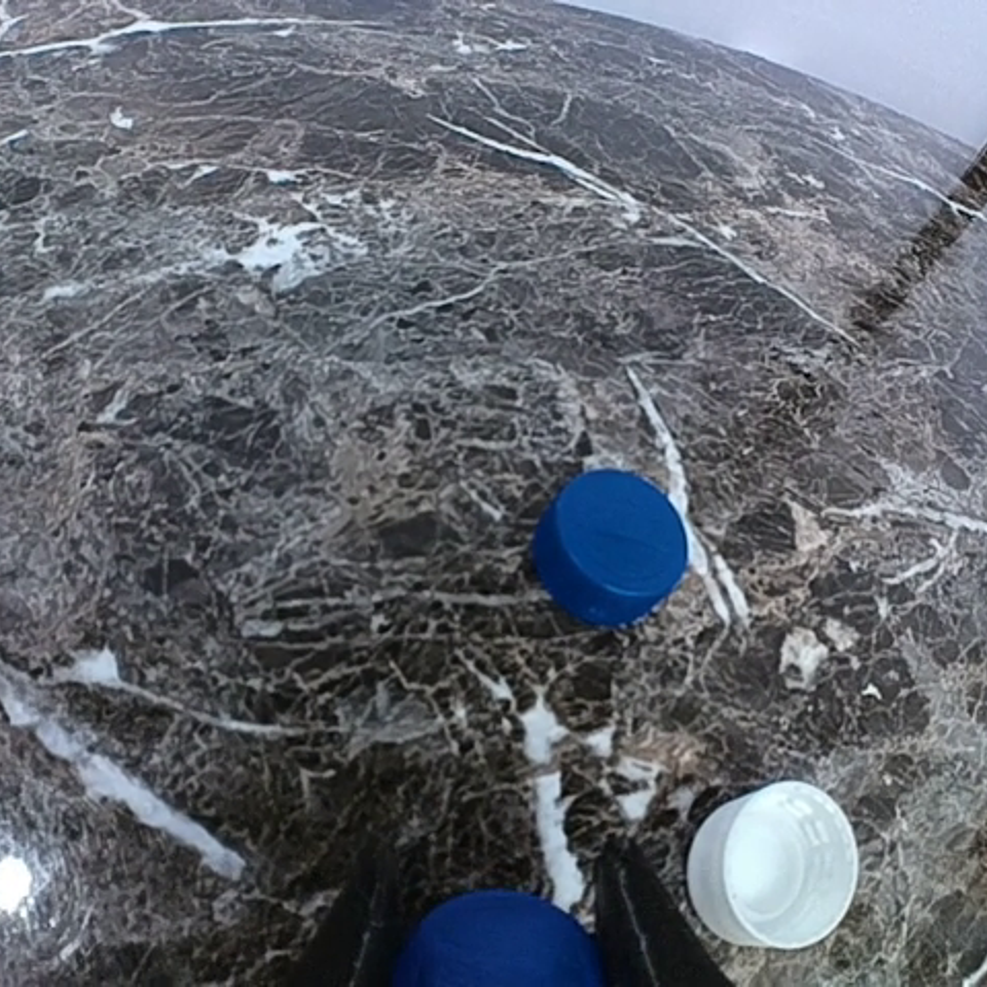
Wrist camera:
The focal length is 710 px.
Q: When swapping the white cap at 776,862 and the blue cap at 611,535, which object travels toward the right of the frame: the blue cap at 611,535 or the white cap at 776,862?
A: the blue cap
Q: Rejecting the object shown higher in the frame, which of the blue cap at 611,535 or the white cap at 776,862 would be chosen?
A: the white cap
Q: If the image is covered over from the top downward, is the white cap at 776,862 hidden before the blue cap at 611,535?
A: no
